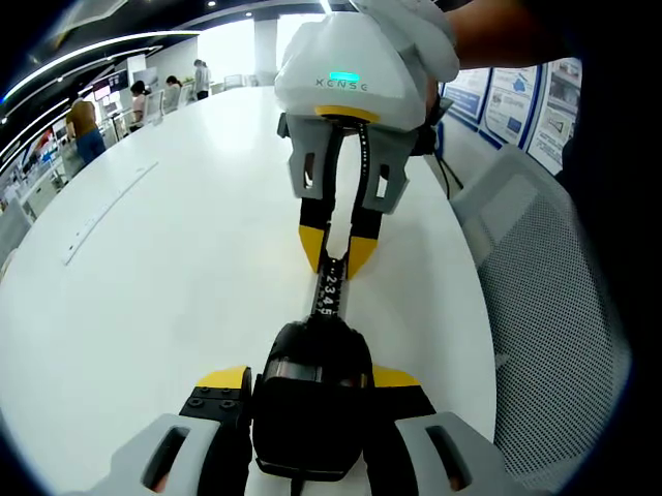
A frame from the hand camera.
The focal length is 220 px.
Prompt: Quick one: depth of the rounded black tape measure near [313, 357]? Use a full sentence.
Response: In camera coordinates, the rounded black tape measure near [313, 357] has a depth of 8.1 cm.

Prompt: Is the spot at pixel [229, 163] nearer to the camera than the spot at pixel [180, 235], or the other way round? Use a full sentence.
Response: Of the two, the spot at pixel [180, 235] and the spot at pixel [229, 163], the one nearest the camera is the spot at pixel [180, 235].

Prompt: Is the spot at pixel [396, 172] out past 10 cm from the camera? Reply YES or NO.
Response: YES.

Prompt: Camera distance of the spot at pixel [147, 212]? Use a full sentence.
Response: The spot at pixel [147, 212] appears at a camera distance of 24.6 cm.

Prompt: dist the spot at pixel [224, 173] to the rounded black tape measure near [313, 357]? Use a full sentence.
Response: The actual distance between the spot at pixel [224, 173] and the rounded black tape measure near [313, 357] is close to 32.6 cm.

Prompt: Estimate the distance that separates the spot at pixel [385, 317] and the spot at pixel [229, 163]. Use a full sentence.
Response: Between the spot at pixel [385, 317] and the spot at pixel [229, 163], the distance is 33.9 cm.

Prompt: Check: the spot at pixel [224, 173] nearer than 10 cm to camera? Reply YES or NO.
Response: NO.

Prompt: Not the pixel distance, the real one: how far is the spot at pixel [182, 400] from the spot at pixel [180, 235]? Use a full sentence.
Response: From the spot at pixel [182, 400] to the spot at pixel [180, 235] it is 18.0 cm.

